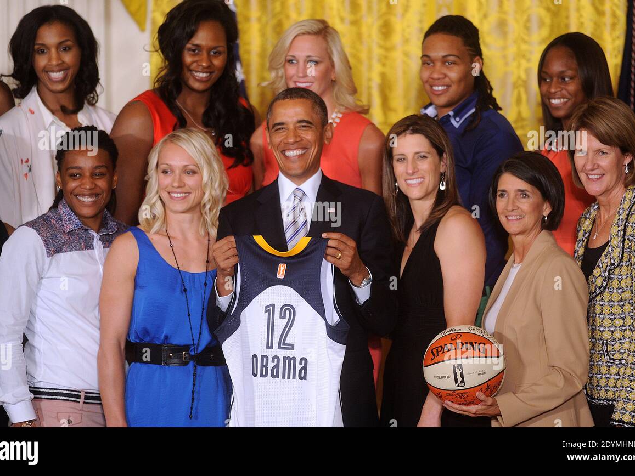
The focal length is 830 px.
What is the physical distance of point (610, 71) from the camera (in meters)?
5.75

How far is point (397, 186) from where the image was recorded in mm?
3993

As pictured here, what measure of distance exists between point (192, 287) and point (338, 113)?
1383 mm

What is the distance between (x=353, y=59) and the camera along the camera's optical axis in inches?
229

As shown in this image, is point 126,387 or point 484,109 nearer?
point 126,387

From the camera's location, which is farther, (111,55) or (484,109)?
(111,55)

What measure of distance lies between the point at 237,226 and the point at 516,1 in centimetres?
310

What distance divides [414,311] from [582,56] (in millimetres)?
1932

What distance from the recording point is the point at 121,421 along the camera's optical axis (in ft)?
12.0

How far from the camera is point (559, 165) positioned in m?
4.59

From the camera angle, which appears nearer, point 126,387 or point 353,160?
point 126,387

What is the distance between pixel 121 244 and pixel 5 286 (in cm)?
55

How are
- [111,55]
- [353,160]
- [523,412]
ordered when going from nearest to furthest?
1. [523,412]
2. [353,160]
3. [111,55]

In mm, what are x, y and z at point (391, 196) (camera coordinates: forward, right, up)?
(3989, 352, 198)

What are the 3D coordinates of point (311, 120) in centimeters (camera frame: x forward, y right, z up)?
(379, -3, 54)

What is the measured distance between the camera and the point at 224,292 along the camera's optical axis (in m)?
3.62

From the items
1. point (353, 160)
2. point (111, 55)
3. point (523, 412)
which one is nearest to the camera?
point (523, 412)

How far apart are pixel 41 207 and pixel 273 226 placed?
4.96 feet

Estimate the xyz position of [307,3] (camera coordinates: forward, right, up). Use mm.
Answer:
(5765, -72, 1625)

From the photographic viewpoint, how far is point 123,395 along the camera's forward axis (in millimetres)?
3699

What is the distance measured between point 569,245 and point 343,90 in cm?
148

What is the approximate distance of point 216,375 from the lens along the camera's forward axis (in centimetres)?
374

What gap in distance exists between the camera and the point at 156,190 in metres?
3.88
